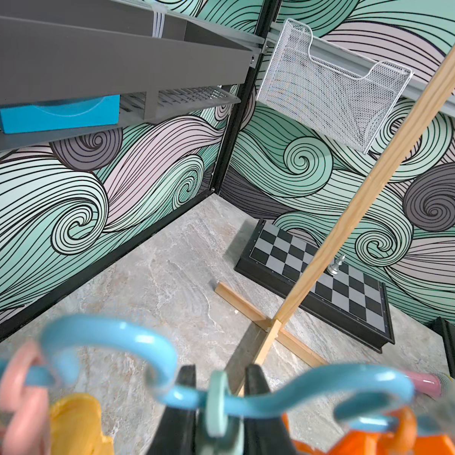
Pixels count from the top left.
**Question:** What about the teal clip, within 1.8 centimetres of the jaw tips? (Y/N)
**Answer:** N

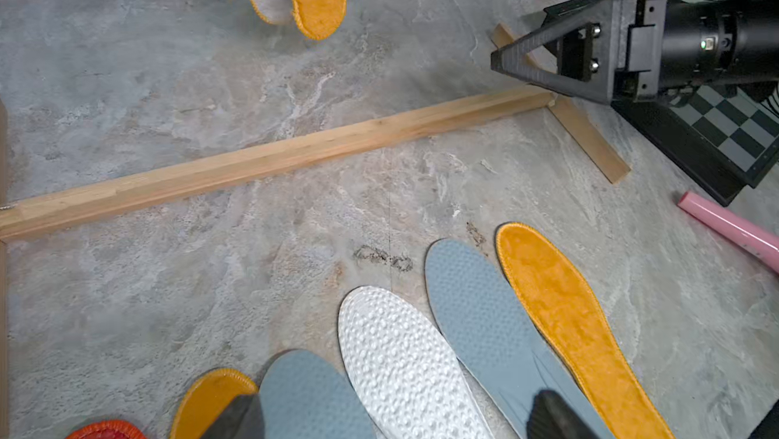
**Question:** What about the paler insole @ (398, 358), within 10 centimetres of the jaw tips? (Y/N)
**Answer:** N

